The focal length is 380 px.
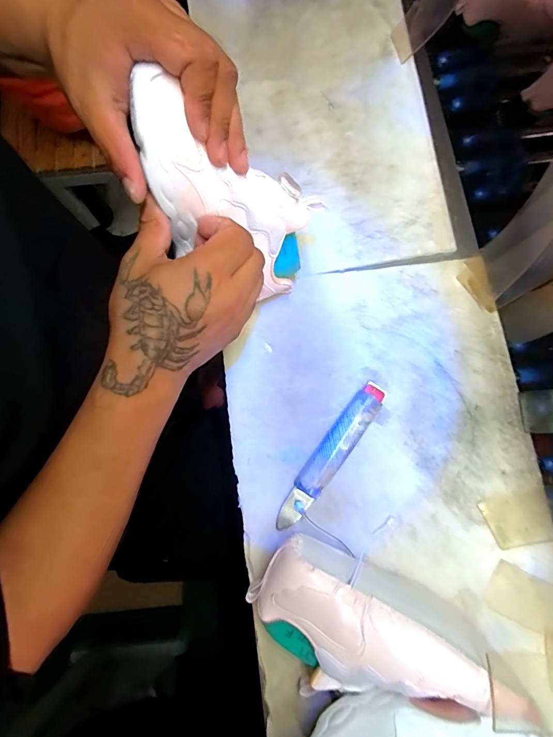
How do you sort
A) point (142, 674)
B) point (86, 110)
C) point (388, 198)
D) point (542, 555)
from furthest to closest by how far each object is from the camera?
point (142, 674)
point (388, 198)
point (542, 555)
point (86, 110)

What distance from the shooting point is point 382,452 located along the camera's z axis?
0.382 meters

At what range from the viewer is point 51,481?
0.258 m

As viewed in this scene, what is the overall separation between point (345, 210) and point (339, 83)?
0.591 ft

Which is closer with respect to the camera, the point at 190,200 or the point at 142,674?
the point at 190,200

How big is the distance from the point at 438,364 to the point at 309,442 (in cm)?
15.8

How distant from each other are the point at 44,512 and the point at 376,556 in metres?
0.280

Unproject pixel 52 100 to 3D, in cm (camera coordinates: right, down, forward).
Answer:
(-35.7, -42.8, 61.0)

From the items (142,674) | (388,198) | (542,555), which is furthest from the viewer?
(142,674)

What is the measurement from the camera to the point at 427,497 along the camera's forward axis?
0.372 meters

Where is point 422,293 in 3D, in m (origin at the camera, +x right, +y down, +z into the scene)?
(0.159, -0.081, 0.417)

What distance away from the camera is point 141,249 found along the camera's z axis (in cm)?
27.1

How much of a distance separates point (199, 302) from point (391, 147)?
355 millimetres

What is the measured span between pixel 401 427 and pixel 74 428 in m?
0.293

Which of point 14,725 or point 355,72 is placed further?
point 14,725

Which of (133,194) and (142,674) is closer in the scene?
(133,194)

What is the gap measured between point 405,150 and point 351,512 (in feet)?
1.365

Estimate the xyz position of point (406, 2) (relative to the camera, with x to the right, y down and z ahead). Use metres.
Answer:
(0.176, -0.492, 0.515)

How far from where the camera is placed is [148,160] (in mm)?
254

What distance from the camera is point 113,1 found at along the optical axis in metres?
0.221

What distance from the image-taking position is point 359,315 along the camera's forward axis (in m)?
0.412

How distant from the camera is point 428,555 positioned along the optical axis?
0.360 meters

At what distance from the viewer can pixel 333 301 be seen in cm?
41.5
